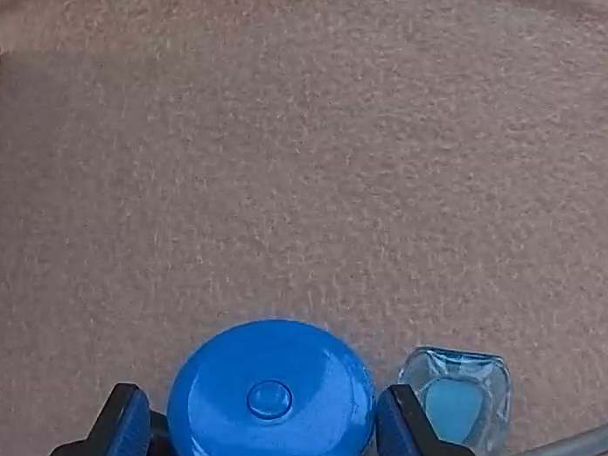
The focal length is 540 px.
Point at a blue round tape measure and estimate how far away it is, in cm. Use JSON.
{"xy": [269, 409], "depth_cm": 11.6}
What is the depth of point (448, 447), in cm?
9.1
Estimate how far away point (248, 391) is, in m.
0.118
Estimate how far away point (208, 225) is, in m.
0.159
